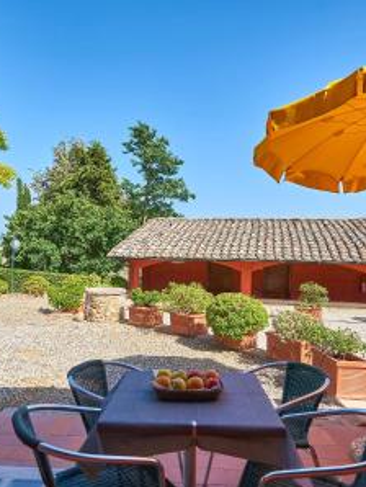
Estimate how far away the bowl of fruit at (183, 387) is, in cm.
215.2
